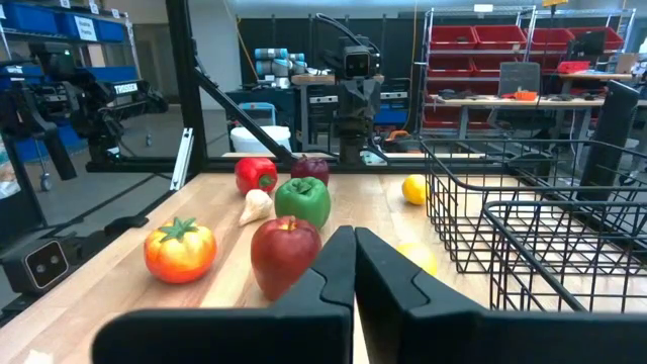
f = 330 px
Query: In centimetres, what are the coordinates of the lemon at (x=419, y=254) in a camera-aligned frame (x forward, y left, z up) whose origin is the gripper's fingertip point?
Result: (24.4, -9.1, -5.7)
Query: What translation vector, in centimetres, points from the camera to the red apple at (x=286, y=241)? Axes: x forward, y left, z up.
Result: (32.3, 3.8, -5.6)
